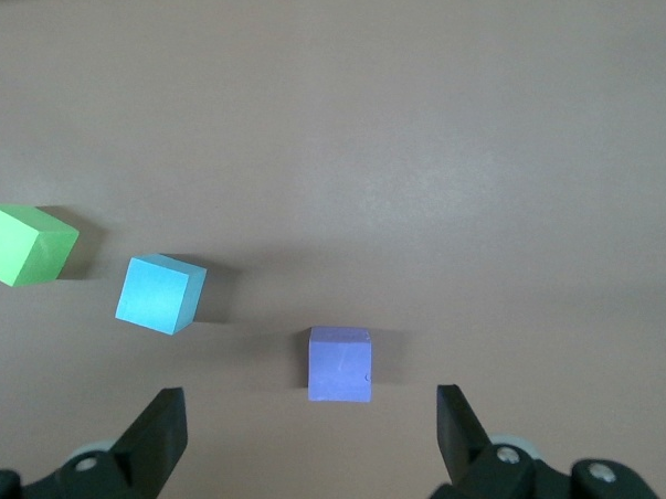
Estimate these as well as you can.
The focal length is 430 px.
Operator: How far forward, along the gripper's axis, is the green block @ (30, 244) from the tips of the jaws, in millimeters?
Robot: 251 millimeters
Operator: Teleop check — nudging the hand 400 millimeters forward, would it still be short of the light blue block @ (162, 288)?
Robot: No
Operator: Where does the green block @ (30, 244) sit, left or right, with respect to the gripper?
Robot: Left
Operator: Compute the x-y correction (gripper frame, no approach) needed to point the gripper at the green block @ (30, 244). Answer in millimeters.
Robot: Left 286 millimeters, then up 23 millimeters
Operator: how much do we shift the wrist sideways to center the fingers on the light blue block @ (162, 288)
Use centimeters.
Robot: Left 15.7 centimeters
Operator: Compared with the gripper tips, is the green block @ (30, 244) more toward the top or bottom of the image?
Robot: Top
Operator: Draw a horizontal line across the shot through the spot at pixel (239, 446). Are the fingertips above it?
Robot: Yes
